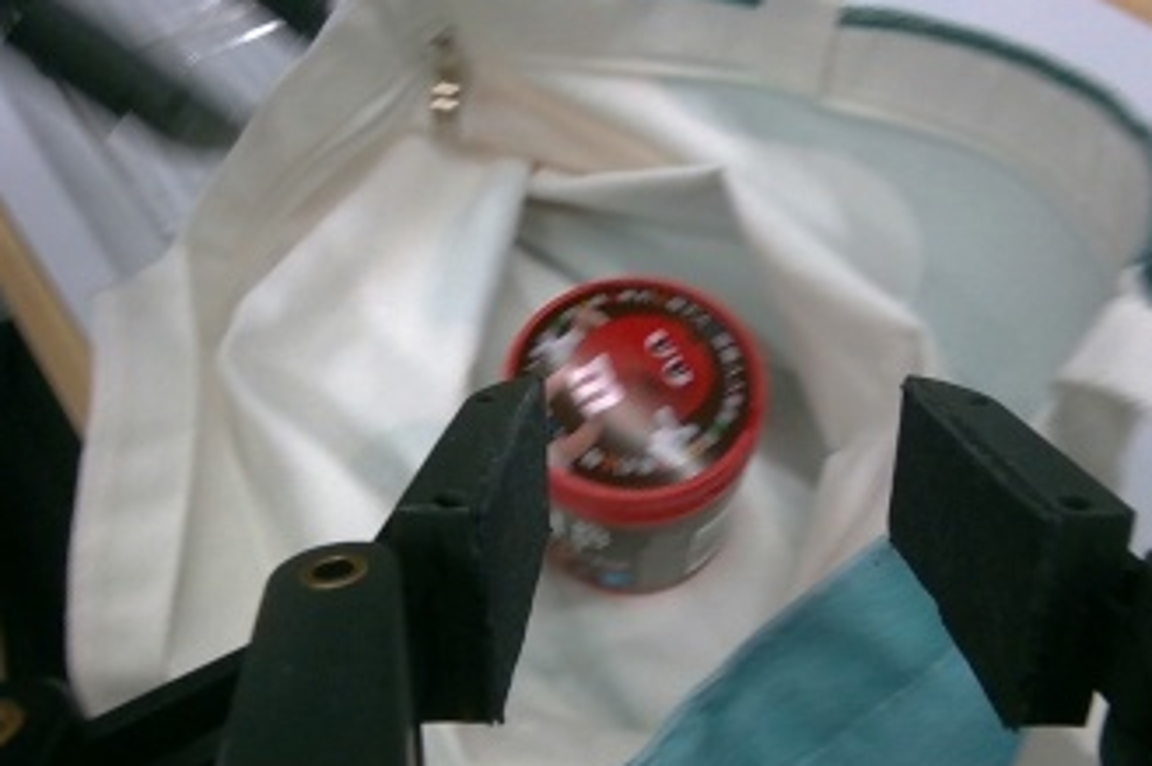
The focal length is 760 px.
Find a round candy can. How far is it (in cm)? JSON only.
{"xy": [639, 351], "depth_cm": 18.7}
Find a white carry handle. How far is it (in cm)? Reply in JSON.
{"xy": [1146, 376], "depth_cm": 12.3}
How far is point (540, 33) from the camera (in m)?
0.240
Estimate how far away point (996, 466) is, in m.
0.080
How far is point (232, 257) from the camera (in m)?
0.224
